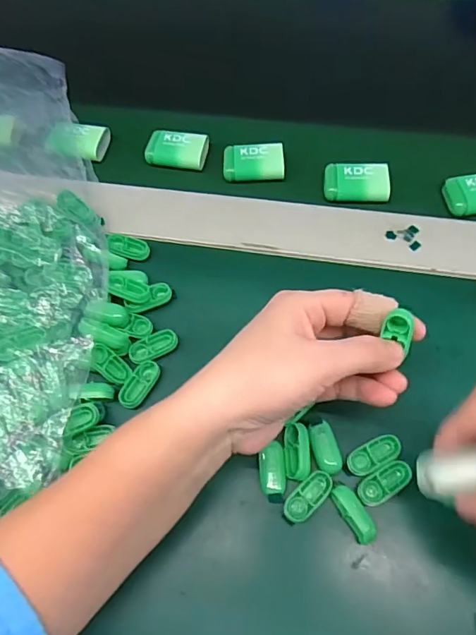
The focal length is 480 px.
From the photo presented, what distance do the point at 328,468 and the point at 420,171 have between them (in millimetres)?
317

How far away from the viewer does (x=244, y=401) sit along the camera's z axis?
8.82 inches

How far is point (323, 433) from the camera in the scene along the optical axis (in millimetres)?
297

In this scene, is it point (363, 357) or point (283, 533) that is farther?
point (283, 533)

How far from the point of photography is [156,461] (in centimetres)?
21.8

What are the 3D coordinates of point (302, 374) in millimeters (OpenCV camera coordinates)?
(30, 27, 224)

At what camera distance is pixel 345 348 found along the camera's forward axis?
9.18 inches

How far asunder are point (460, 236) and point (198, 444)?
262 millimetres

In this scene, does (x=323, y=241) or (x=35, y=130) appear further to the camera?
(x=35, y=130)

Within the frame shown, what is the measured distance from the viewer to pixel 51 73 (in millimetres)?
420

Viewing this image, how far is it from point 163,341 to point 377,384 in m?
0.15

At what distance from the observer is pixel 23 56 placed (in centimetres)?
40.8

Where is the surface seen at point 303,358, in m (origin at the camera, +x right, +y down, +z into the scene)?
(0.031, 0.019, 0.225)

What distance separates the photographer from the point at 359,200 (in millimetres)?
383

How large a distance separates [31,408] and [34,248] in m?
0.11

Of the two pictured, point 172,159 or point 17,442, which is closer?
point 17,442

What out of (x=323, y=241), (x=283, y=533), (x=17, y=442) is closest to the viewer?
(x=17, y=442)

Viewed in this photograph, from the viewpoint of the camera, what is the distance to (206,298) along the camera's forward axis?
35.5 centimetres

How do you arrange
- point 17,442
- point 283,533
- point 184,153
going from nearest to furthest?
1. point 17,442
2. point 283,533
3. point 184,153

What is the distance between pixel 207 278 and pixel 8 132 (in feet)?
0.78

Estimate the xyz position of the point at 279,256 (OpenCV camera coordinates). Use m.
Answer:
(0.032, -0.046, 0.365)

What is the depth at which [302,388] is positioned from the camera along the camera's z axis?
0.23 meters

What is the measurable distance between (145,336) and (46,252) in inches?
3.56
